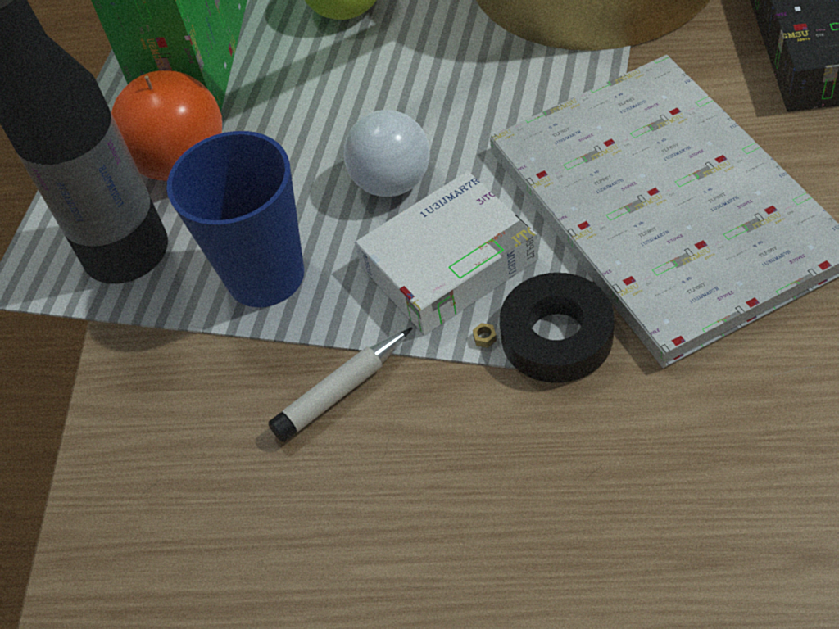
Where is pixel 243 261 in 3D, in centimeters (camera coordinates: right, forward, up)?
(-10.5, 68.7, 3.1)

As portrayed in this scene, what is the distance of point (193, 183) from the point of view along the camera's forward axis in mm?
699

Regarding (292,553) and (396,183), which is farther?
(396,183)

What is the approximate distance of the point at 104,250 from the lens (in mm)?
732

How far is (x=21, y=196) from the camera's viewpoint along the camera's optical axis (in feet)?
6.44

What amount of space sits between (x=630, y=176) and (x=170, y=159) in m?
0.30

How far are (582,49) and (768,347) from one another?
28.0cm

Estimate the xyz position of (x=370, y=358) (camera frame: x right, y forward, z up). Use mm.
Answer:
(-29, 684, -26)

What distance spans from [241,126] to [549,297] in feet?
0.92

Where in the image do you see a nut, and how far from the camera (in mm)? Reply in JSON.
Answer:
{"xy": [482, 330], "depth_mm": 700}

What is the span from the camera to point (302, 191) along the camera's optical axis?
78.9 cm

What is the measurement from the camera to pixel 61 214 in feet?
2.33

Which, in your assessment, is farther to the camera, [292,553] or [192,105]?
[192,105]

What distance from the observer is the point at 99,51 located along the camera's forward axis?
2.17 m

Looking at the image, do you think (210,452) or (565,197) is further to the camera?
(565,197)

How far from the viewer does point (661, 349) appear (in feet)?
2.18

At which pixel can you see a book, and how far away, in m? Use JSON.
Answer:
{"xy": [670, 208], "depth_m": 0.722}

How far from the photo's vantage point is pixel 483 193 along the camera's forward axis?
0.73m

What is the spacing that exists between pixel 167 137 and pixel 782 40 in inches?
16.33
